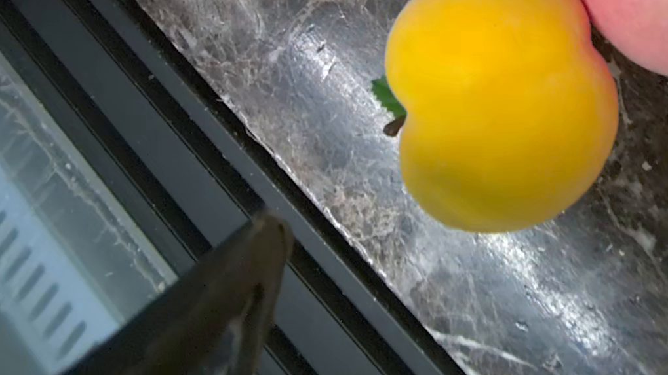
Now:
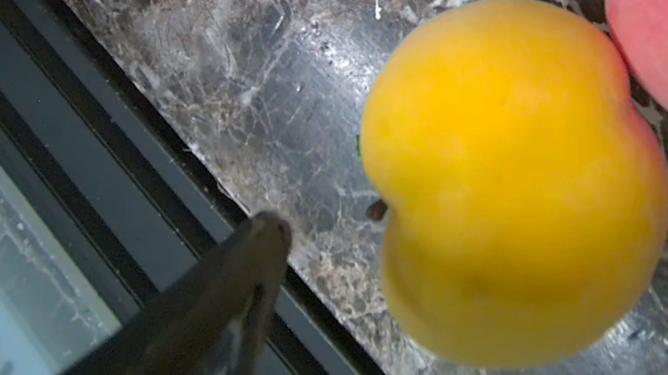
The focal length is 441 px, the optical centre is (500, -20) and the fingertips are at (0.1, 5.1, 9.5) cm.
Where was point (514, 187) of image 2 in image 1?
[502, 100]
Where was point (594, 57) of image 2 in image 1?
[564, 6]
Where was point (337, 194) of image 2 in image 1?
[350, 136]
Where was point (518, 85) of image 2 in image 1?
[508, 26]
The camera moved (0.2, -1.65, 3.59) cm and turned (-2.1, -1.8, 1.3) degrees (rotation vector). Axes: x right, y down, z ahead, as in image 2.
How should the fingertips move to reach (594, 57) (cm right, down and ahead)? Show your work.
Match in image 1: (564, 6)
Lens distortion: small
With the camera's turn undone = (564, 6) rotated by (2.1, 1.8, -1.3) degrees = (579, -12)
Disparity in y = -12 - 57 = -69 px
Pixels from centre = -12 - (-20) = 8 px
Depth = (focal length * move down - pixels from centre * move ahead) / disparity = (441 * (-1.65) - 8 * 3.59) / (-69) = (-727.65 - 28.72) / (-69) = -756.37 / (-69) = 11.0 cm
Right of the camera = (x - centre x) * depth / focal length = (594 - 500) * 11.0 / 441 = 2.3 cm
Down from the camera = (y - centre y) * depth / focal length = (57 - (-20)) * 11.0 / 441 = 1.9 cm
Offset = (right, down, depth) - fingertips = (2.3, 1.9, 11.0) - (0.1, 5.1, 9.5) = (2.2, -3.2, 1.5) cm
Would the fingertips close on that exact spot? no
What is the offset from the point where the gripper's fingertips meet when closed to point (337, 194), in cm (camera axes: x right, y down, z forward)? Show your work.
Match in image 1: (350, 136)
Lens distortion: small
With the camera's turn undone = (350, 136) rotated by (2.1, 1.8, -1.3) degrees = (370, 120)
Disparity in y = 120 - 194 = -74 px
Pixels from centre = 120 - (-20) = 140 px
Depth = (focal length * move down - pixels from centre * move ahead) / disparity = (441 * (-1.65) - 140 * 3.59) / (-74) = (-727.65 - 502.6) / (-74) = -1230.25 / (-74) = 16.6 cm
Right of the camera ≈ -6.2 cm
Down from the camera ≈ 7.5 cm
Offset = (right, down, depth) - fingertips = (-6.2, 7.5, 16.6) - (0.1, 5.1, 9.5) = (-6.3, 2.4, 7.1) cm
Would the fingertips close on that exact spot? no
